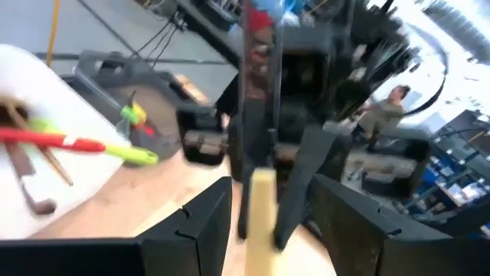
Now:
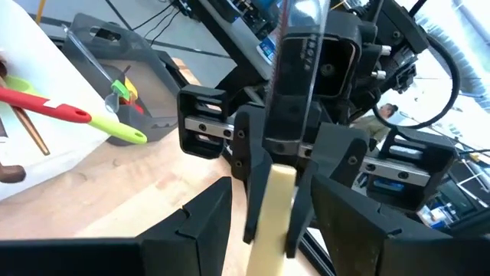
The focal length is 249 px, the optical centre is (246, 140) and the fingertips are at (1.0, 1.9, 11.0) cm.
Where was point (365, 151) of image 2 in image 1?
[349, 149]
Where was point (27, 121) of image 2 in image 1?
[52, 157]
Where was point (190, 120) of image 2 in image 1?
[190, 135]
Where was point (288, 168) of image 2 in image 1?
[268, 171]
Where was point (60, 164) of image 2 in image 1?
[84, 192]
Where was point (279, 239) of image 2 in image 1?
[268, 237]
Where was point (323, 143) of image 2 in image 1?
[308, 147]
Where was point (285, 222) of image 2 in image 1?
[270, 222]
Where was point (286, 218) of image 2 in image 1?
[271, 218]
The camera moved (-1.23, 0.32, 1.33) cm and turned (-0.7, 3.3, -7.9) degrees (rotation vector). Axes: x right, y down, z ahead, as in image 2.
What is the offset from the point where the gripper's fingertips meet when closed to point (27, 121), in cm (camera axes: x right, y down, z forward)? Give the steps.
In image 1: (52, 157)
Lens distortion: small
Corrected for the turn = (52, 157) rotated by (0.7, -3.3, 7.9) degrees = (28, 126)
Shift in y = 126 − 121 = 5 px, too small to triangulate
Depth by eye ≈ 21.7 cm
Right of the camera ≈ -19.4 cm
Down from the camera ≈ -1.7 cm
Offset = (right, down, depth) − fingertips = (-19.4, -1.7, 21.7) − (1.0, 1.9, 11.0) = (-20.4, -3.6, 10.7) cm
Would the fingertips close on that exact spot? no
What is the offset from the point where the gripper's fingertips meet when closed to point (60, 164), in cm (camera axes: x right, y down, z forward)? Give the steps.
In image 1: (84, 192)
Lens distortion: small
Corrected for the turn = (84, 192) rotated by (0.7, -3.3, 7.9) degrees = (57, 166)
Shift in x = 57 − 60 = -3 px, too small to triangulate
Depth by eye ≈ 24.6 cm
Right of the camera ≈ -18.7 cm
Down from the camera ≈ 2.4 cm
Offset = (right, down, depth) − fingertips = (-18.7, 2.4, 24.6) − (1.0, 1.9, 11.0) = (-19.7, 0.5, 13.6) cm
Would the fingertips close on that exact spot? no
